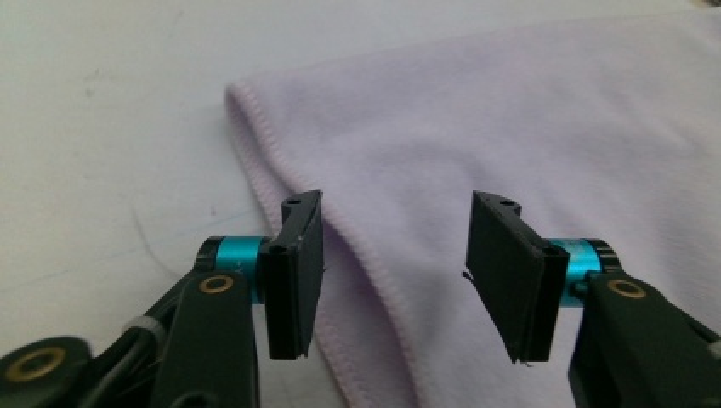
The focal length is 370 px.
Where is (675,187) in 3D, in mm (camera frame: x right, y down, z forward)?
(159, -8, 185)

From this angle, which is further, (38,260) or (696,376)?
(38,260)

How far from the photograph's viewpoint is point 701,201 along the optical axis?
182mm

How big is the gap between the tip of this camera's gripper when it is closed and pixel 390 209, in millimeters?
13

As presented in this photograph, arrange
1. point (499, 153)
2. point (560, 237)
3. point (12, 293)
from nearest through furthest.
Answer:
1. point (12, 293)
2. point (560, 237)
3. point (499, 153)

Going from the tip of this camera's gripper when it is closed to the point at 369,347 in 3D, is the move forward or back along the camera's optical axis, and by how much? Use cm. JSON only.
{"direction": "back", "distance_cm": 1.9}

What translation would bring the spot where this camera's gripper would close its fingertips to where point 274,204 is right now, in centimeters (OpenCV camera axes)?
(-3.8, -0.7, 0.8)

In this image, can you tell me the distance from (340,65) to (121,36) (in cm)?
9.6

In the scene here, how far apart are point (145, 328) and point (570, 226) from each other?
156 mm

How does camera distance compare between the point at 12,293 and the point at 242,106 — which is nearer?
the point at 12,293

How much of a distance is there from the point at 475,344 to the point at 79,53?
182 mm

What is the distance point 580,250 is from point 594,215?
102 millimetres

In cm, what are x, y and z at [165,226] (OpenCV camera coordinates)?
(-6.3, 0.7, 11.9)

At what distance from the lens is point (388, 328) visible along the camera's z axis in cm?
9.8

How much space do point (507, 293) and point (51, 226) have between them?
0.426 feet

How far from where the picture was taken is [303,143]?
0.134 metres

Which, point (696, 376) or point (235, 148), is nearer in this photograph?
point (696, 376)

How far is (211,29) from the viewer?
0.569 ft

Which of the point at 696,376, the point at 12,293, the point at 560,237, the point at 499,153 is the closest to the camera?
the point at 696,376

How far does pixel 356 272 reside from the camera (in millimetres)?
106

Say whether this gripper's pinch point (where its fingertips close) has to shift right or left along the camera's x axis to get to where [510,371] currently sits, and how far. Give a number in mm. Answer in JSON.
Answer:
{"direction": "right", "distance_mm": 30}

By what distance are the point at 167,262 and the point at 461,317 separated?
89 mm

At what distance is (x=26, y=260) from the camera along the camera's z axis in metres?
0.105

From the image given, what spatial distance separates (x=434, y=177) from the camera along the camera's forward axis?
145 mm

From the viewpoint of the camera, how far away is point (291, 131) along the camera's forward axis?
0.135 metres

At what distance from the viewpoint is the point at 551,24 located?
0.799 feet

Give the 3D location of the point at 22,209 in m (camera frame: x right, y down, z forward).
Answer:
(-0.103, 0.002, 0.112)
